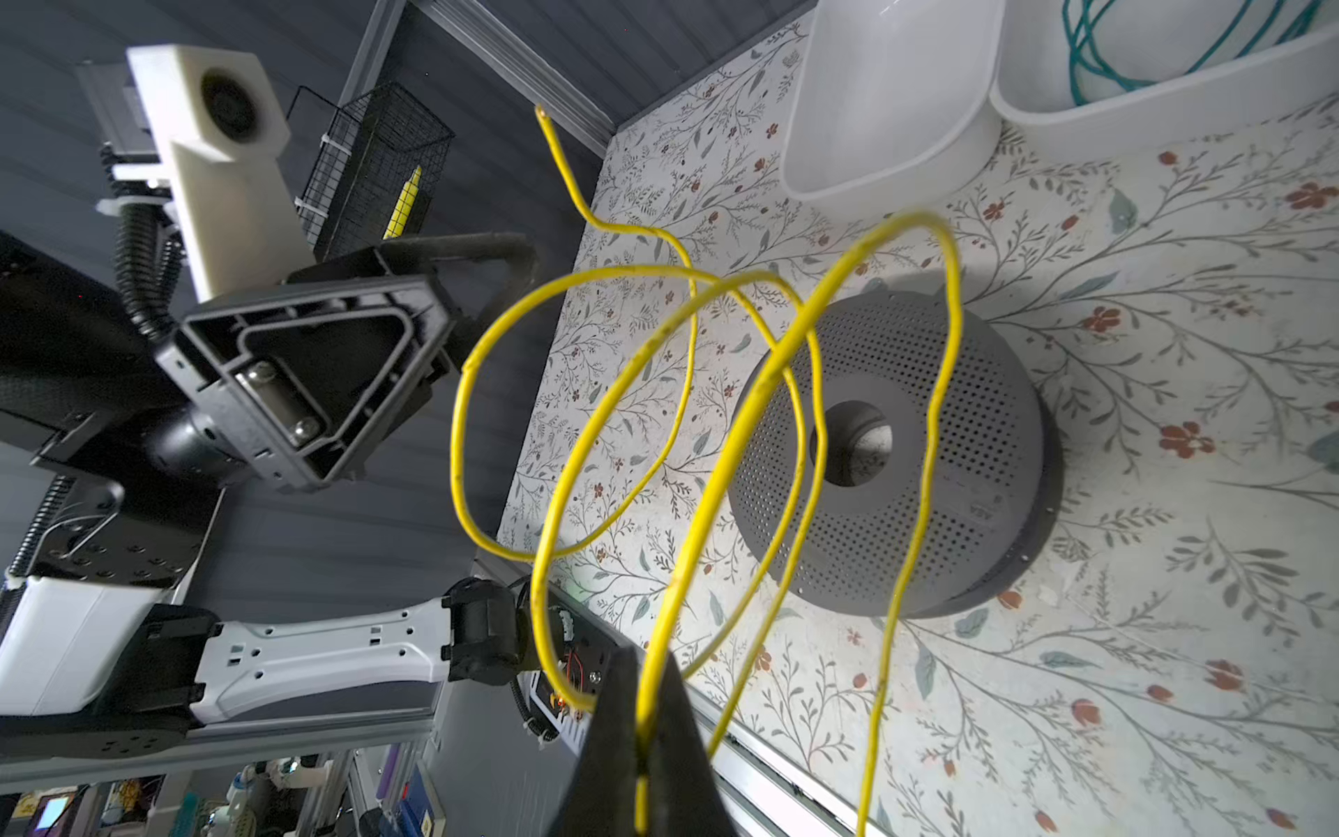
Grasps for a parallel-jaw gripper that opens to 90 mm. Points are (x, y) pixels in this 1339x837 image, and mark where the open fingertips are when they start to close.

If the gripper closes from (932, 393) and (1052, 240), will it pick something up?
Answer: No

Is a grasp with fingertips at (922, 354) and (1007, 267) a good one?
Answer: Yes

